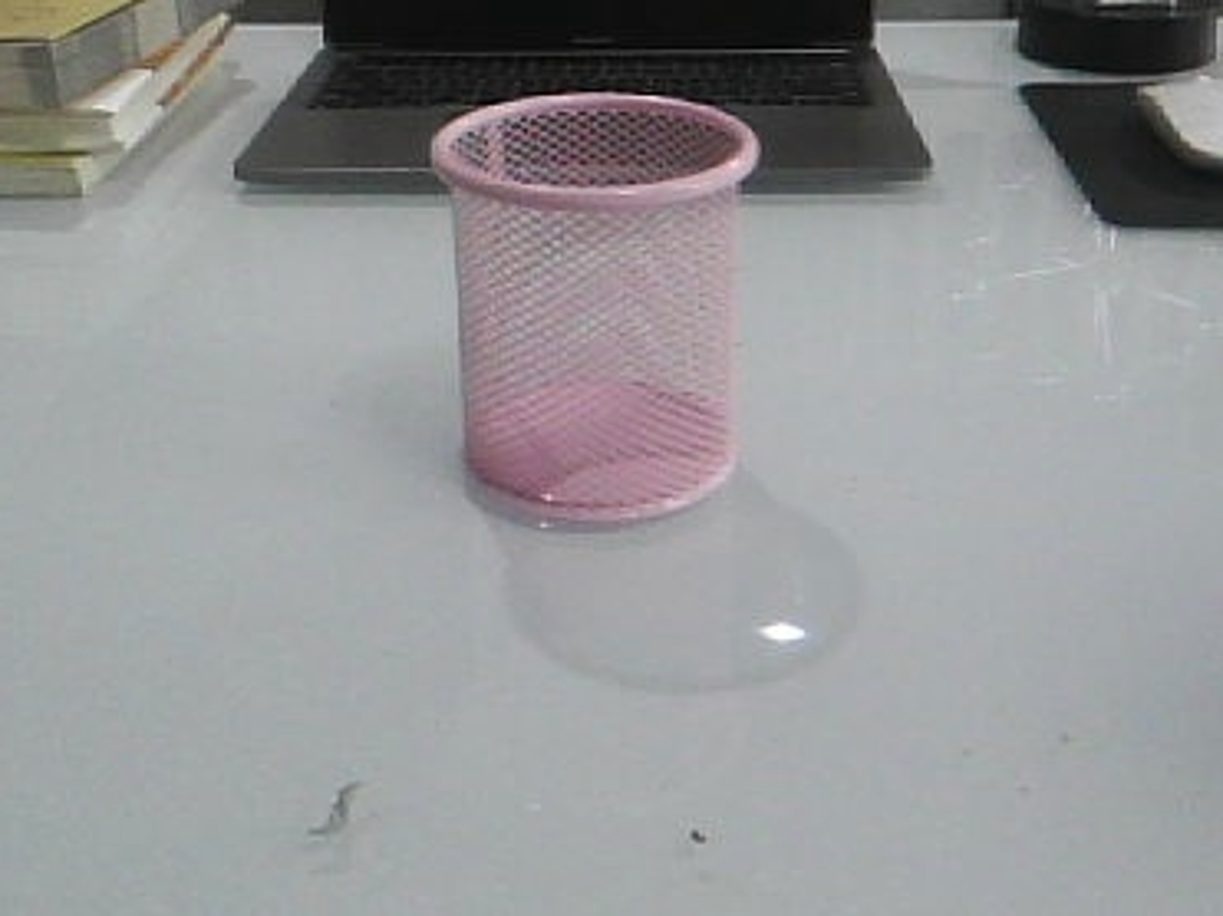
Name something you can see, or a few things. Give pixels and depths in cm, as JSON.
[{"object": "middle white book", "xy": [93, 123], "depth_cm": 69.7}, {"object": "ferris wheel desk toy", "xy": [1115, 4], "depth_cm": 87.7}, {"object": "pink mesh pen holder", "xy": [598, 225], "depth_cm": 41.3}, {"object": "white computer mouse", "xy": [1204, 120], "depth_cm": 70.6}]
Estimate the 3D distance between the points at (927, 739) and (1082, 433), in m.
0.16
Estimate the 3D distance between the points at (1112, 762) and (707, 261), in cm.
16.2
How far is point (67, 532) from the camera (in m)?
0.45
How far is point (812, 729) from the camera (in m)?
0.37
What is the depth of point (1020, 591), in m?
0.42
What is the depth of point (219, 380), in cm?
54.0
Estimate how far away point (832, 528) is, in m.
0.45
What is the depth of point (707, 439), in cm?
45.9
